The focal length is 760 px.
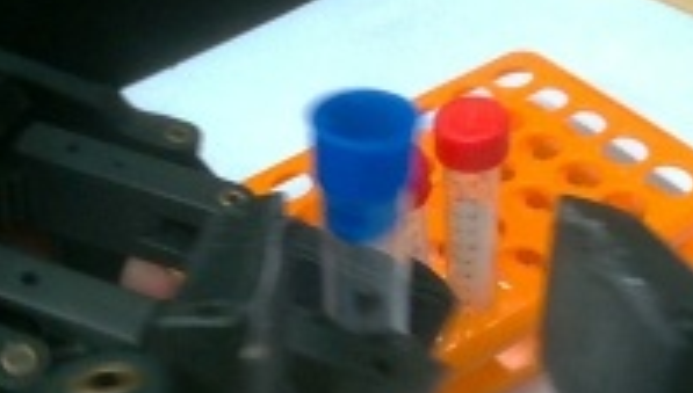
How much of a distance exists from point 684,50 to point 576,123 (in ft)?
0.41

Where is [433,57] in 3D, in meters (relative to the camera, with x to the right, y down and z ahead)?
(0.051, -0.081, 0.446)

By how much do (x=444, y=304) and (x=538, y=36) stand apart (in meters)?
0.34

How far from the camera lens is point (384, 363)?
0.406 ft

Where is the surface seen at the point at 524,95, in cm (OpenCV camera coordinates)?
(7.6, -4.3, 32.7)

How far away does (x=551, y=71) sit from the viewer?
335mm

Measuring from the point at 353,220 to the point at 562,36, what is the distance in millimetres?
363

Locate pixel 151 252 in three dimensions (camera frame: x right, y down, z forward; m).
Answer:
(-0.040, 0.012, 0.156)

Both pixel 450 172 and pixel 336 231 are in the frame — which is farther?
pixel 450 172

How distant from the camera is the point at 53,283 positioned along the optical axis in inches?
4.76

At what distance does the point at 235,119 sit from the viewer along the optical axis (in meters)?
0.43

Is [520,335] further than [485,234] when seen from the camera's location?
Yes

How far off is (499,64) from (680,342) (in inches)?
11.39

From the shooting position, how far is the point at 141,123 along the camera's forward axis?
0.529 feet

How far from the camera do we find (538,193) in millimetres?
283

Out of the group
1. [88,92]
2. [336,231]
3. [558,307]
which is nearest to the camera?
[558,307]

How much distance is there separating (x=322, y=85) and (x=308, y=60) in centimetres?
3.0

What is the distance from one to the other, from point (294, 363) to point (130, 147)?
0.07m

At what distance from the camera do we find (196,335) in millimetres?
70

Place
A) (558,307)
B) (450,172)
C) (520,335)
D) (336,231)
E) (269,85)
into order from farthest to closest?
(269,85), (520,335), (450,172), (336,231), (558,307)

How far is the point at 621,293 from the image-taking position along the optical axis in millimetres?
77

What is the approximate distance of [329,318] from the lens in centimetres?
12.8

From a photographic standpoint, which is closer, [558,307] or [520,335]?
[558,307]
